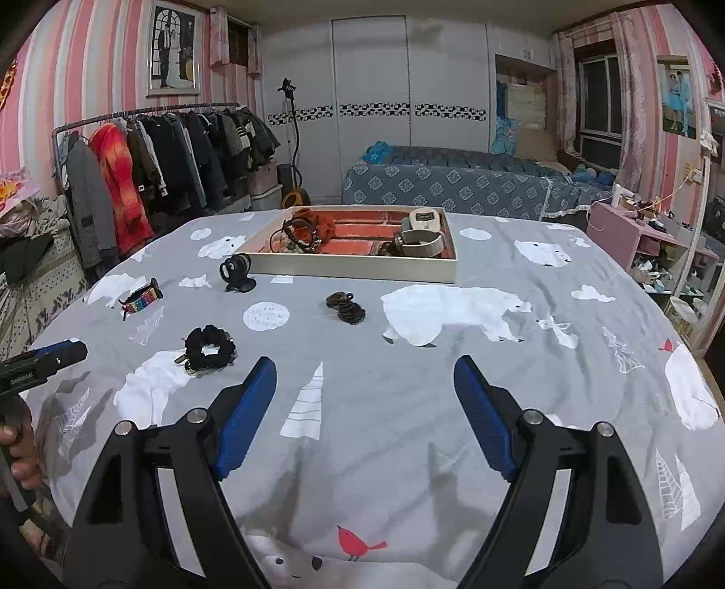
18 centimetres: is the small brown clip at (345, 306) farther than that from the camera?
Yes.
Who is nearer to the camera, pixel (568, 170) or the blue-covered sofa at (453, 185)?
The blue-covered sofa at (453, 185).
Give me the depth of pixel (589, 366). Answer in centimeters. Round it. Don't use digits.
Twenty centimetres.
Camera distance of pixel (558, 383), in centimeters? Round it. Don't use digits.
Nineteen centimetres.
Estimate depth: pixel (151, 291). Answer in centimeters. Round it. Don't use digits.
Thirty-five centimetres.
